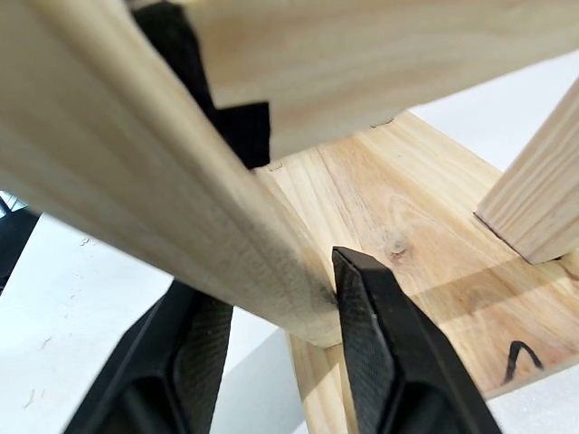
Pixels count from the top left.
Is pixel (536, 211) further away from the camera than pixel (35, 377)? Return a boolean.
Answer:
False
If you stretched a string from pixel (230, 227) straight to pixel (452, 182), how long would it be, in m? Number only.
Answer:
0.180
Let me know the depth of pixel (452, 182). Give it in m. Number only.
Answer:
0.182
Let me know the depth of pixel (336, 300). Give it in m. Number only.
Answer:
0.098
